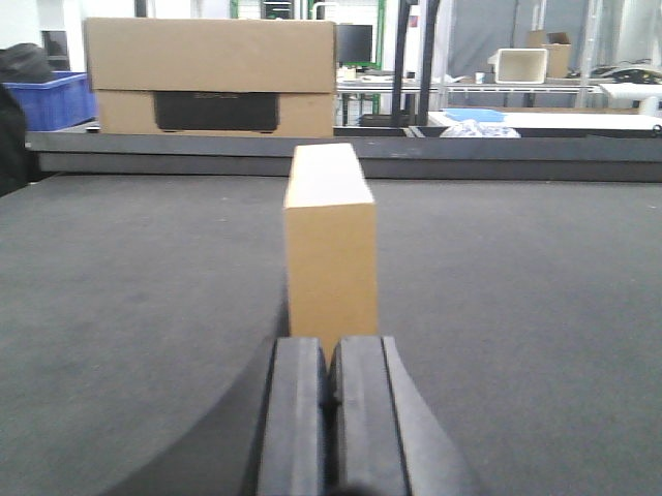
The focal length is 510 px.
How far from the camera would you say the spot at [541, 301] is, in millimetres? A rough figure will do. Don't use digits.
five hundred seven millimetres
Can you estimate how far the spot at [21, 335] is from the blue bin @ [53, 98], in millimetres? A rough figure will do. Don't use digits.
one thousand four hundred ninety-eight millimetres
Please identify which of the spot at [269, 470] and the spot at [101, 178] is nearest the camera.
the spot at [269, 470]
